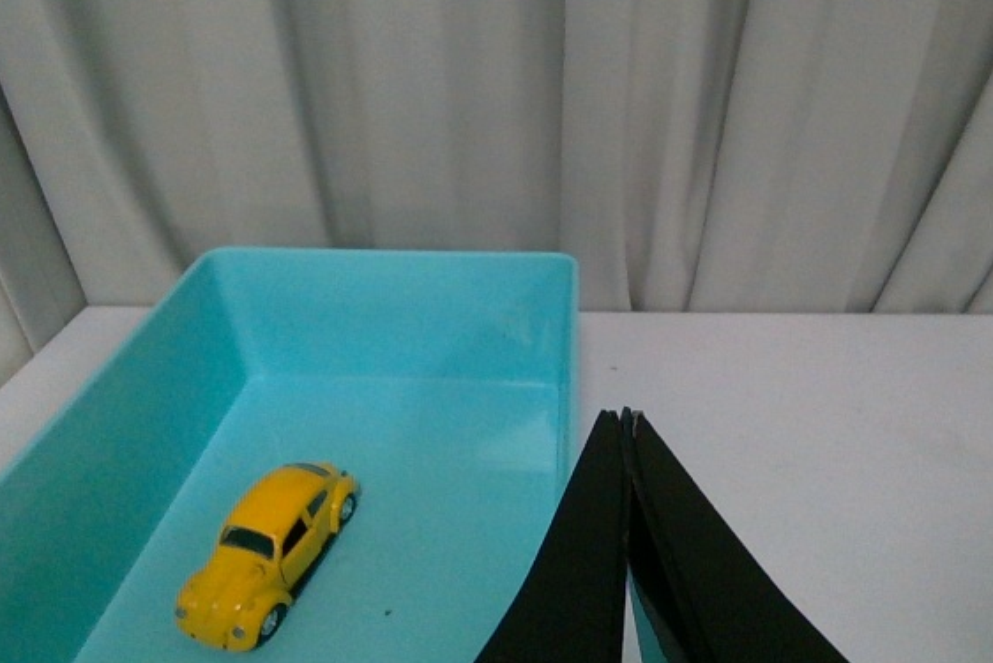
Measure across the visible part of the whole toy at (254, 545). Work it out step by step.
True span ≈ 4.6 cm
Edges: (224, 525), (304, 577)
Span in the image = √((304 − 224)² + (577 − 525)²) = 95 px
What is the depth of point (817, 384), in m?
0.501
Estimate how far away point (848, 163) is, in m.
0.489
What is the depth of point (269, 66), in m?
0.446
